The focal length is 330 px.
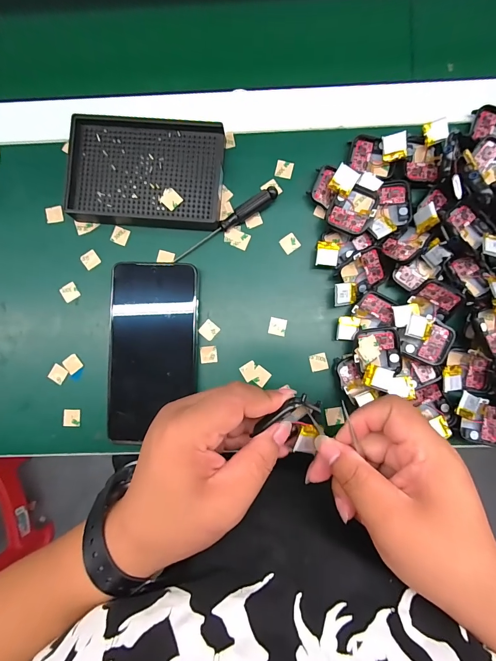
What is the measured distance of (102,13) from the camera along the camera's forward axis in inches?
34.14

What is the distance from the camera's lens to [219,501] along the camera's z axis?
0.190m

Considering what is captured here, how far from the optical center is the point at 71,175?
0.299 m

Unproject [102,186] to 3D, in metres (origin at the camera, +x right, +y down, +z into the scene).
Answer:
(-0.133, -0.132, 0.302)

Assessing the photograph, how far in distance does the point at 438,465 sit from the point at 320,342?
0.140 metres

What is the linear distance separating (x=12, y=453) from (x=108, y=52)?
3.701ft

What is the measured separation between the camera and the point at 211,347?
0.308m

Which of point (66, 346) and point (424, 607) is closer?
point (424, 607)

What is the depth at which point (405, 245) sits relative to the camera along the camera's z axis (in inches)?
11.42

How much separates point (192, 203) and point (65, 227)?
0.128 m

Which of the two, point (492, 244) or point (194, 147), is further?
point (194, 147)

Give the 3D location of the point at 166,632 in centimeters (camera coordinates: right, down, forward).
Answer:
(-4.3, 16.1, 17.6)

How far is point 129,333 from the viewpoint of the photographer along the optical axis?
11.64 inches

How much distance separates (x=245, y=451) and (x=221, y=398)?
42 millimetres

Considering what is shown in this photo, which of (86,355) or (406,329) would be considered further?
(86,355)

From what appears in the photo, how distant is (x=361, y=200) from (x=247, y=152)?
117 millimetres

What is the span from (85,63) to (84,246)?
0.963 m

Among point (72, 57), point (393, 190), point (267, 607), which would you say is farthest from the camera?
point (72, 57)

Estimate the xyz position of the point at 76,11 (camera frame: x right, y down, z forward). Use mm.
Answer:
(-433, -805, 833)

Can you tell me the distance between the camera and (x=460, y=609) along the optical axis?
184 mm

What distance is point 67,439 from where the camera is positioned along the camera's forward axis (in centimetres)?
30.7

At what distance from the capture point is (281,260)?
1.017 feet

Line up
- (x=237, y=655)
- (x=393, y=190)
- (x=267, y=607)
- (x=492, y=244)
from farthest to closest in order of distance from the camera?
(x=393, y=190)
(x=492, y=244)
(x=267, y=607)
(x=237, y=655)
